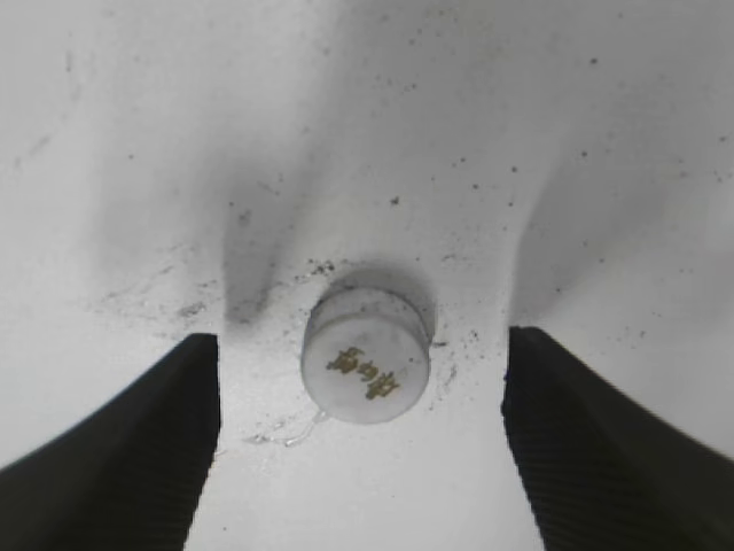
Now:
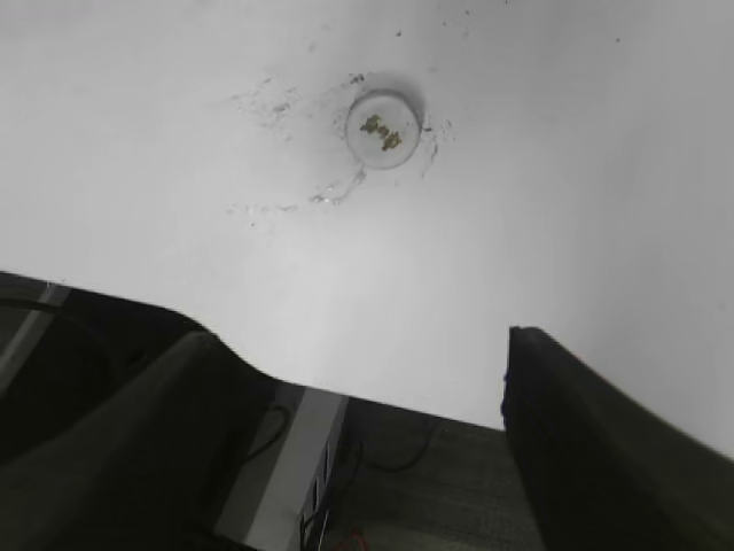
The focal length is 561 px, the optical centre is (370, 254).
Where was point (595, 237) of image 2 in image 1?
hidden
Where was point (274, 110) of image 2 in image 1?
[180, 314]
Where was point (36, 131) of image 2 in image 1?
out of view
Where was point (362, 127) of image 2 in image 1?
[332, 365]
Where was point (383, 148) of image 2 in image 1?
[368, 396]
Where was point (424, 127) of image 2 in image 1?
[435, 342]
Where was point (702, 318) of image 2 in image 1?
out of view
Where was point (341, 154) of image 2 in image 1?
[296, 377]
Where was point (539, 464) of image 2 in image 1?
on the gripper
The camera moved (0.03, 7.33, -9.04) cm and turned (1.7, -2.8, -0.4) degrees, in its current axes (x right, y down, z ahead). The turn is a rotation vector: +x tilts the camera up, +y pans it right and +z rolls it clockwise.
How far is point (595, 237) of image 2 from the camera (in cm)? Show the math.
Match in image 1: hidden, so can't triangulate
Depth ≈ 22.9 cm
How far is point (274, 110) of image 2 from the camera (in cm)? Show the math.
Match in image 1: (180, 314)
Lens distortion: small
Without the rotation = (180, 314) rotated by (-1.7, 2.8, 0.4) degrees = (209, 329)
Disparity in y = 329 - 110 = 219 px
Pixels from centre = 329 - 254 = 75 px
Depth = (focal length × move down - pixels from centre × move ahead) / disparity = (561 × 7.33 - 75 × (-9.04)) / 219 = (4112.13 - (-678)) / 219 = 4790.13 / 219 = 21.9 cm
